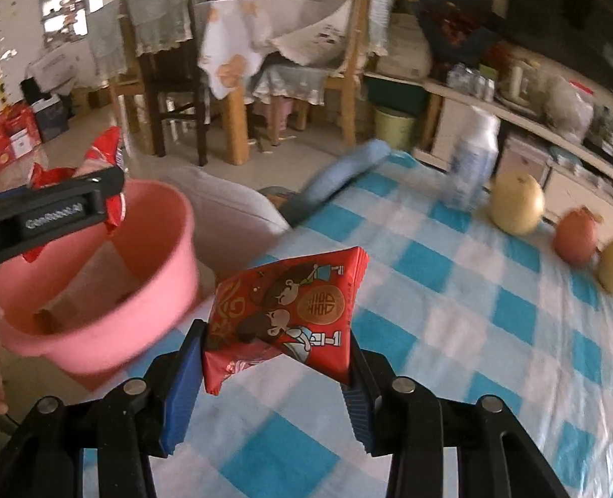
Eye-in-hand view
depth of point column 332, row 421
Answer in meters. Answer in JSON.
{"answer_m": 0.180}

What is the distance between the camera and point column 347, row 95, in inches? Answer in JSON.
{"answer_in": 48.9}

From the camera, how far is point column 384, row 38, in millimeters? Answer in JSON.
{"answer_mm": 1148}

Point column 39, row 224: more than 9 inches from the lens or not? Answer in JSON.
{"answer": false}

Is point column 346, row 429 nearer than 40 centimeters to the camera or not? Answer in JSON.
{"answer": true}

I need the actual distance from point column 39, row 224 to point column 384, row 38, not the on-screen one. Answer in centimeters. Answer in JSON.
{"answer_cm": 150.2}

